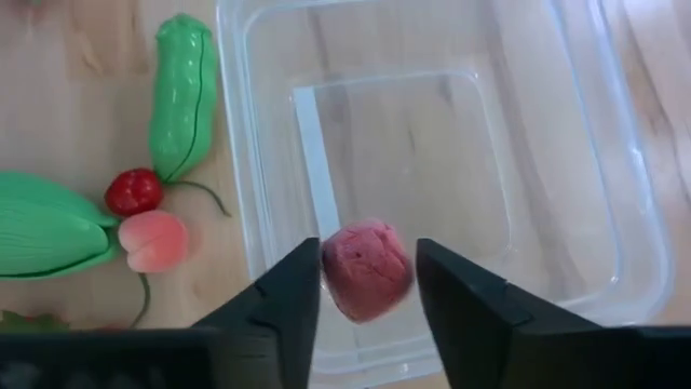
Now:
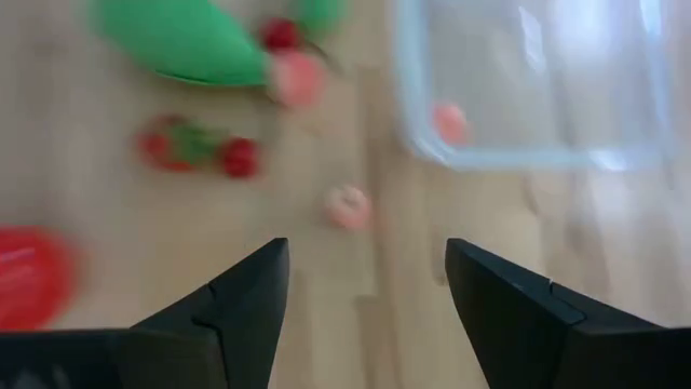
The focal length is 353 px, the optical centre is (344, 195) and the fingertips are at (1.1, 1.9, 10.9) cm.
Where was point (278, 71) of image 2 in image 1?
[135, 236]
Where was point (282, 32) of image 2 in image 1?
[132, 189]
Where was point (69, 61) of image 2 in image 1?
out of view
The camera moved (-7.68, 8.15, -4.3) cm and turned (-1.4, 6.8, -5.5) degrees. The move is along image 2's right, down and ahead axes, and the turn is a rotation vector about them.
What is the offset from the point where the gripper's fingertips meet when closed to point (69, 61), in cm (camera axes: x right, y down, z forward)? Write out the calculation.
In image 1: out of view, so can't triangulate
Depth: about 19.2 cm
Right of the camera: about -15.2 cm
Down from the camera: about -7.4 cm
From the fingertips = (right, down, depth) - fingertips = (-15.2, -7.4, 19.2) - (1.1, 1.9, 10.9) = (-16.3, -9.3, 8.3) cm
Would closing now pinch that exact spot? no
